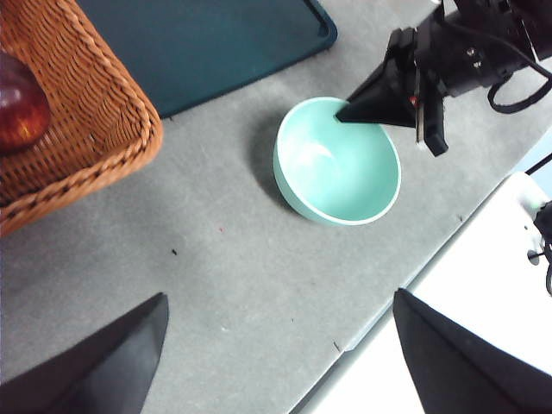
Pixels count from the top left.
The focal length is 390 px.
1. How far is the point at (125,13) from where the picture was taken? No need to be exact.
roughly 37cm
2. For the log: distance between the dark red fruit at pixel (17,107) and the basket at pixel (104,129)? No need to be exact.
roughly 6cm
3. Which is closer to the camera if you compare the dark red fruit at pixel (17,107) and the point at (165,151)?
the dark red fruit at pixel (17,107)
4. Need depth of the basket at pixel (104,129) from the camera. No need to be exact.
roughly 30cm
